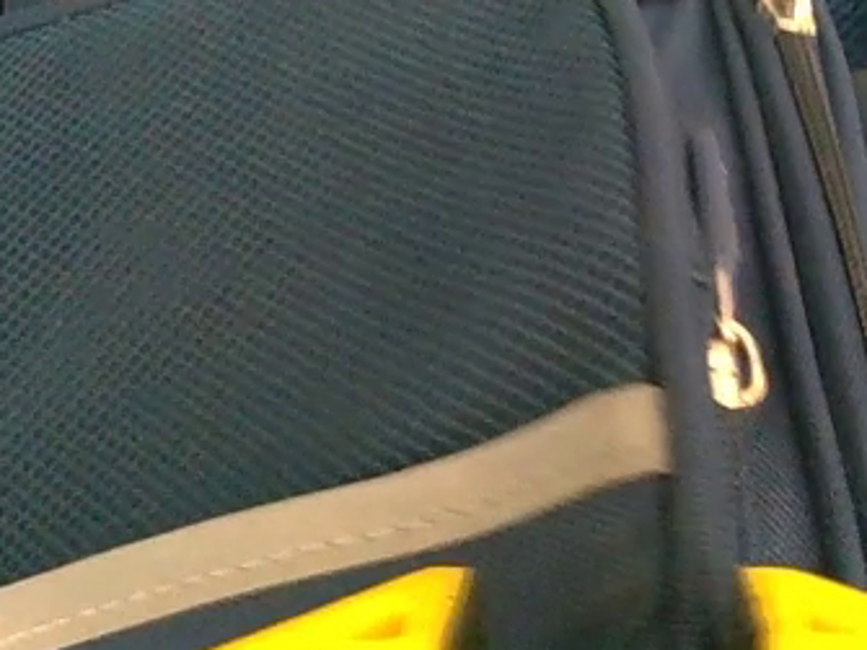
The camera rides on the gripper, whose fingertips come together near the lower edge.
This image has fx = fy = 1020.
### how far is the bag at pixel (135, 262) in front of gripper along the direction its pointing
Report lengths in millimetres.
41 millimetres.

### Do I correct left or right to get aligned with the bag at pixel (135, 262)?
Left.

